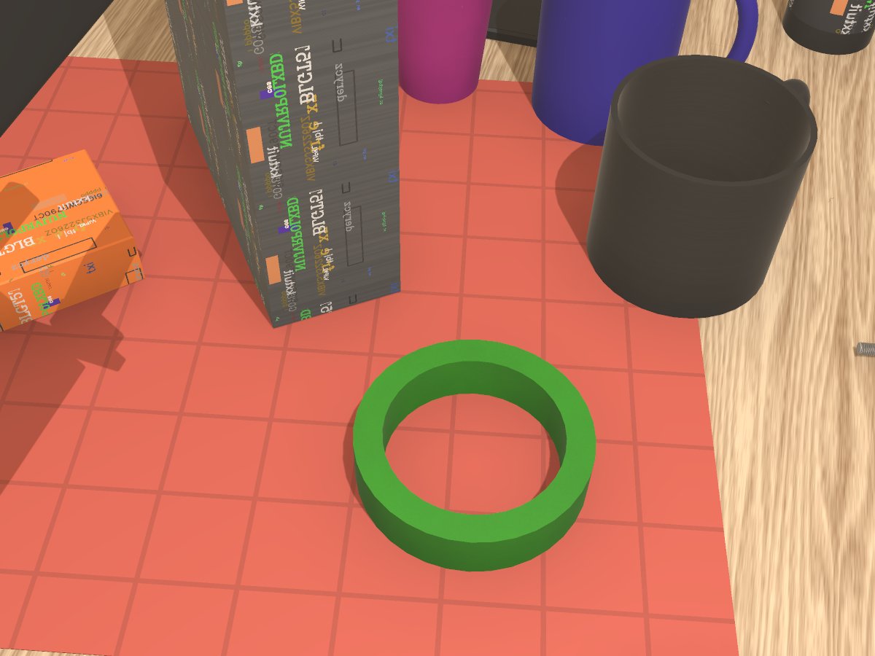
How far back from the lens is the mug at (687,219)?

roughly 46.4 centimeters

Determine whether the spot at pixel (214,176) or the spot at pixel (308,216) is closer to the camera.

the spot at pixel (308,216)

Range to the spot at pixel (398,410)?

roughly 46.1 centimeters

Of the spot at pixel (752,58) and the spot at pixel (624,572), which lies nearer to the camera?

the spot at pixel (624,572)

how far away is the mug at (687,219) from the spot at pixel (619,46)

roughly 12.4 centimeters

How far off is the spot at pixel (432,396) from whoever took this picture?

roughly 47.6 centimeters

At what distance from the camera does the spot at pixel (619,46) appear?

roughly 54.1 centimeters

